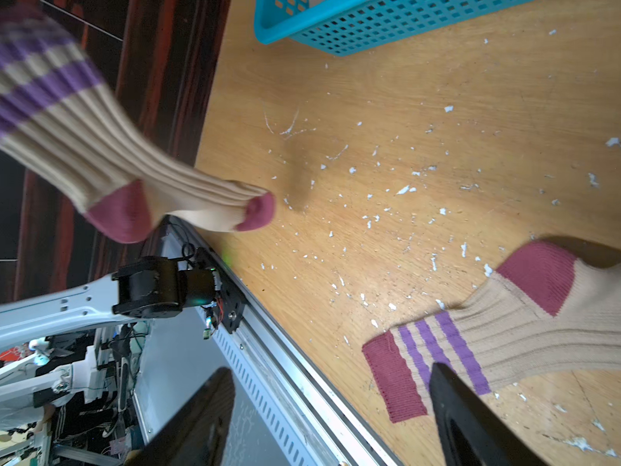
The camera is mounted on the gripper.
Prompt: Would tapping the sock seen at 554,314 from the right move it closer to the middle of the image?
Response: Yes.

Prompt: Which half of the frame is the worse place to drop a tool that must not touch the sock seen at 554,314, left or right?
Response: Right.

